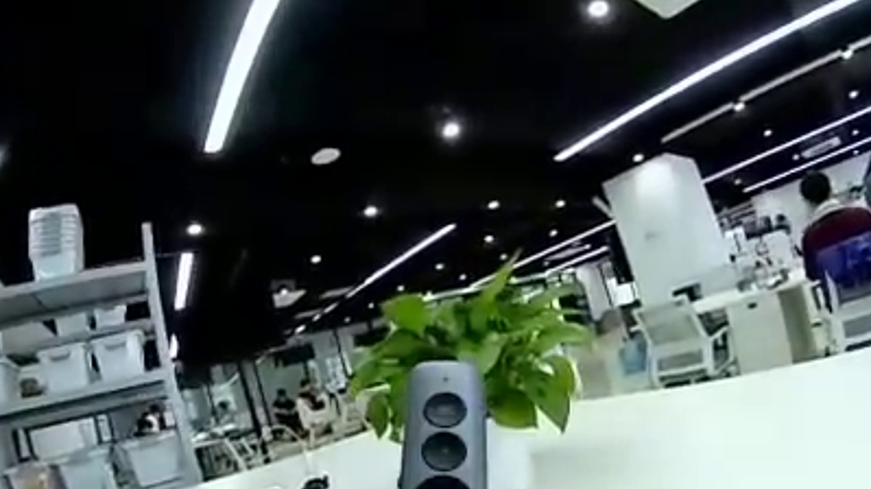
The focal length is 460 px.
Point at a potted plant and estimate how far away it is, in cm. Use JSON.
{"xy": [509, 330], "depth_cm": 61.9}
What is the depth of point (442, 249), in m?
5.495
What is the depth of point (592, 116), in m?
3.795
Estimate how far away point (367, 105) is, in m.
3.065
